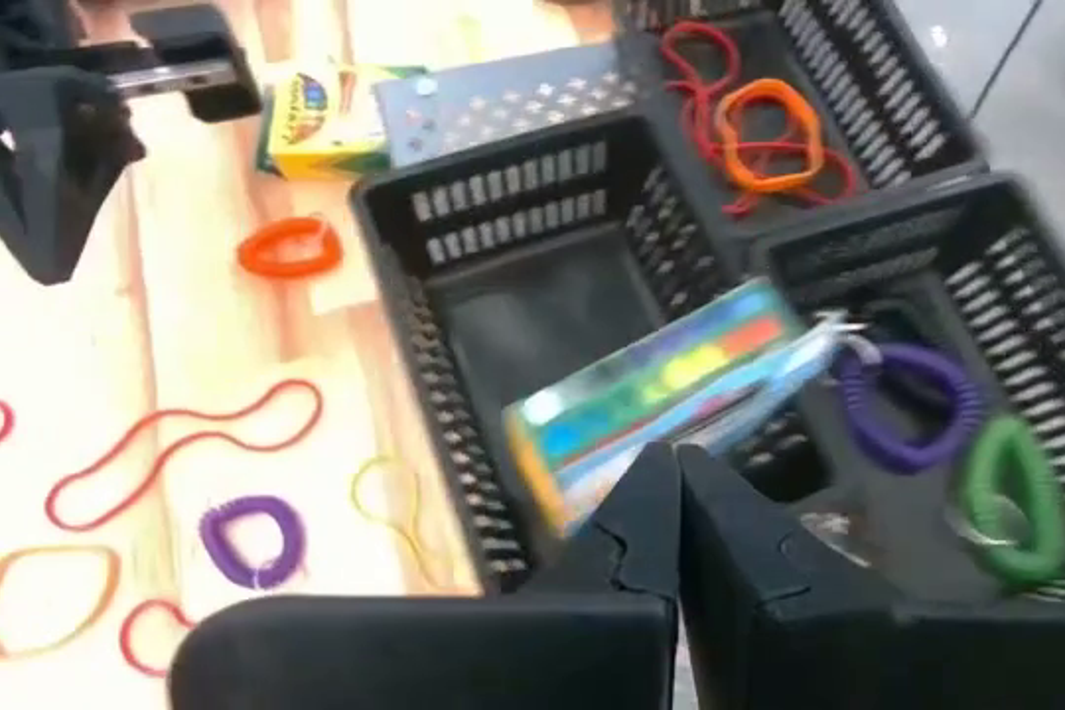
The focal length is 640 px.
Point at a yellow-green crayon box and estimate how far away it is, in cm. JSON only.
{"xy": [322, 127], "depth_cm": 41.1}
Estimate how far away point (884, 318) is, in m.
0.266
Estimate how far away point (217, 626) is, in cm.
3.6
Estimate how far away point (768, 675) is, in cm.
5.8
